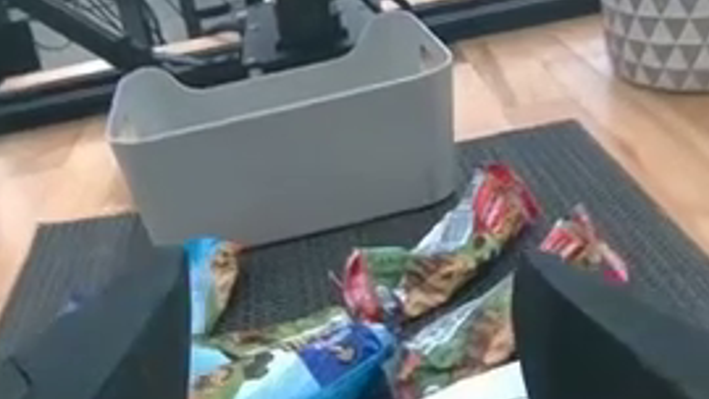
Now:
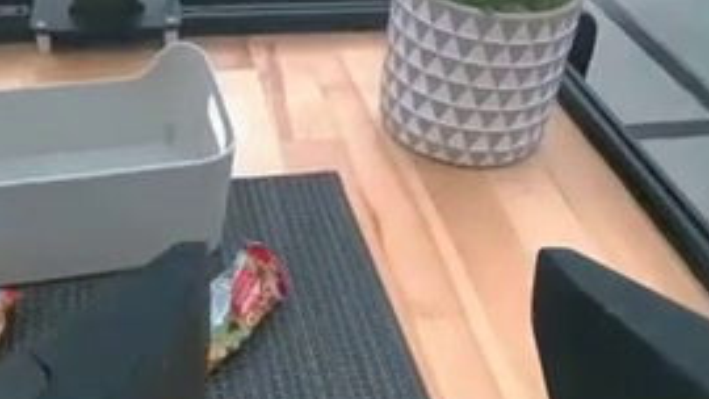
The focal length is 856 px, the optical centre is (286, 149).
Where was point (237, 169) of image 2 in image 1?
[460, 129]
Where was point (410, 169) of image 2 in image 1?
[659, 105]
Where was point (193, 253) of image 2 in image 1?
on the gripper
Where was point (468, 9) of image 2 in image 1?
out of view
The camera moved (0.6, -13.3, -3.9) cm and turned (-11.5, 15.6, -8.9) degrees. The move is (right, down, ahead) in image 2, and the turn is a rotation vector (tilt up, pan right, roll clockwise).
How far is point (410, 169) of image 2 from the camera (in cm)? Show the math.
Match in image 1: (659, 105)
Lens distortion: small
Without the rotation = (659, 105) rotated by (11.5, -15.6, 8.9) degrees = (426, -23)
Disparity in y = -23 - 169 = -192 px
Pixels from centre = -23 - 149 = -172 px
Depth = (focal length · move down - pixels from centre · move ahead) / disparity = (856 · (-13.3) - (-172) · (-3.9)) / (-192) = (-11384.8 - 670.8) / (-192) = -12055.6 / (-192) = 62.8 cm
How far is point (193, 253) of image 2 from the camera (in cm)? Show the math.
Match in image 1: it moves with the camera, so can't triangulate
Estimated depth ≈ 10.3 cm
